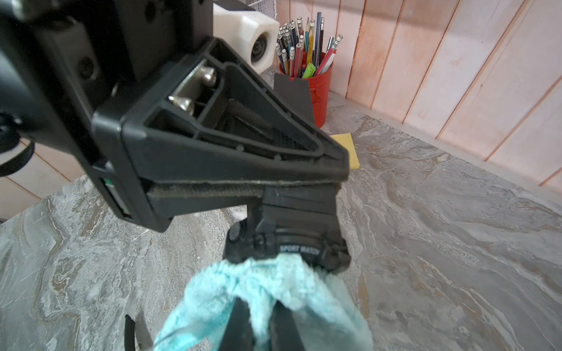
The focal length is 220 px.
[INFO] viewer distance to the teal cloth at x=266, y=282: 74 millimeters.
[INFO] viewer distance to the surface at x=26, y=67: 50 millimeters.
[INFO] viewer distance to the surface at x=62, y=177: 465 millimeters.
